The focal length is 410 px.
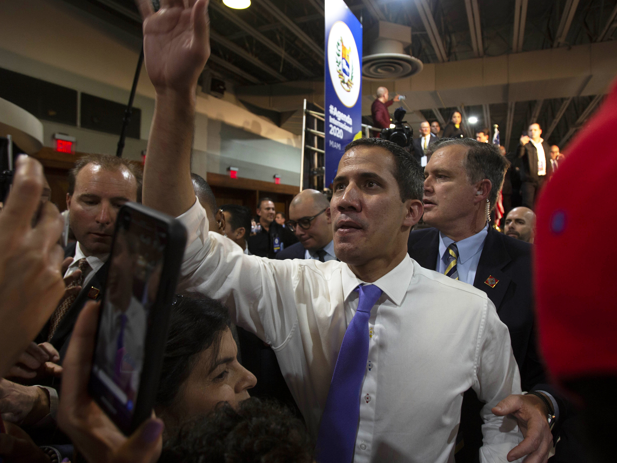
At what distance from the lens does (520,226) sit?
4.06 m

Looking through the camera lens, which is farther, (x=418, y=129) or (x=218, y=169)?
(x=418, y=129)

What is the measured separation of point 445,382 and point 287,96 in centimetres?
1125

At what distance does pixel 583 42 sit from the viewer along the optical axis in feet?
30.9

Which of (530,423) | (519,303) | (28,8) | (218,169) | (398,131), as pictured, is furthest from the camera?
(218,169)

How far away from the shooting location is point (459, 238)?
2.46 metres

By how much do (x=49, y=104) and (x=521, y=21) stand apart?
8492mm

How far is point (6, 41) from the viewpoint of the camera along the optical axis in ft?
20.7

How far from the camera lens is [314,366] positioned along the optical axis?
1516 mm

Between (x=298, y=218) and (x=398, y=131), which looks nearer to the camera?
(x=398, y=131)

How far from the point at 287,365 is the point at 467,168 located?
67.6 inches

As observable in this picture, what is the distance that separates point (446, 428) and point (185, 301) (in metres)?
0.99

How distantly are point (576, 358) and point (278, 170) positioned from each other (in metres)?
12.3

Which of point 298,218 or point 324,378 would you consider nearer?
point 324,378

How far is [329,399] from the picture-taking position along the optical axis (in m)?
1.41

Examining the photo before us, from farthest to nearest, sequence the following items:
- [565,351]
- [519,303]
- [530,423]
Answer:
[519,303], [530,423], [565,351]

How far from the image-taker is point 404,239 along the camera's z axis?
67.4 inches

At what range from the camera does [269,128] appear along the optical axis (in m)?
12.1

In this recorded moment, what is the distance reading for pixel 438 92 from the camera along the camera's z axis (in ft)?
31.6

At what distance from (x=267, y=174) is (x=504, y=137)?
9613 mm

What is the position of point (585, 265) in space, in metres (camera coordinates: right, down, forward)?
(0.18, 0.02, 0.25)

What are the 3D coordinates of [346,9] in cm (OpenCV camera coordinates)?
(39, -221, 406)

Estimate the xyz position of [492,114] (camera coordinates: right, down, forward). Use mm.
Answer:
(5999, -3818, 12966)
